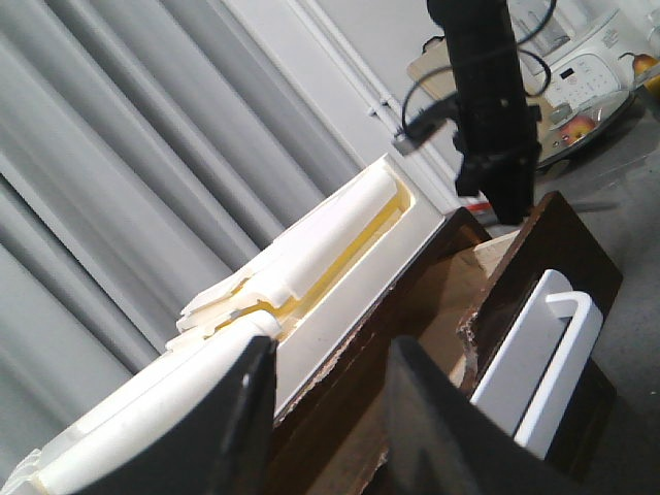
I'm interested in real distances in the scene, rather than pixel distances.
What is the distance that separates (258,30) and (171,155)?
0.355 metres

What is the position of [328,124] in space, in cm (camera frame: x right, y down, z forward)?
(-0.5, -21.8, 107.6)

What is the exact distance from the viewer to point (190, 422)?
0.076m

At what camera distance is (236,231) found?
89.2 cm

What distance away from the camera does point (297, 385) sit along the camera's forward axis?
0.311 meters

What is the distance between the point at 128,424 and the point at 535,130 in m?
0.400

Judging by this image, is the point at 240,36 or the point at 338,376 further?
the point at 240,36

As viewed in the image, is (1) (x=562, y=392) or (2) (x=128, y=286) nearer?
(1) (x=562, y=392)

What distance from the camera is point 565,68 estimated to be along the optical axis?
1.161 m

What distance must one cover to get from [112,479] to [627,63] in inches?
47.09

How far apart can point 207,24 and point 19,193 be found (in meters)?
0.487

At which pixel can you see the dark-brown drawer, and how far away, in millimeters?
[561, 242], 327 millimeters

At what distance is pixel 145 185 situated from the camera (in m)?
0.820

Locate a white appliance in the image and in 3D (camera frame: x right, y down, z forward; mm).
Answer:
(589, 72), at (566, -338, 1123)

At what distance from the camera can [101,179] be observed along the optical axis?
0.794 metres

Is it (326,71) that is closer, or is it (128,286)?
(128,286)

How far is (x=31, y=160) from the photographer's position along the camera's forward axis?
0.773 m

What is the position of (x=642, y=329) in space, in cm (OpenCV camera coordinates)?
(28.7, 9.4, 47.2)

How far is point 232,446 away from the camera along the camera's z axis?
2.74 inches
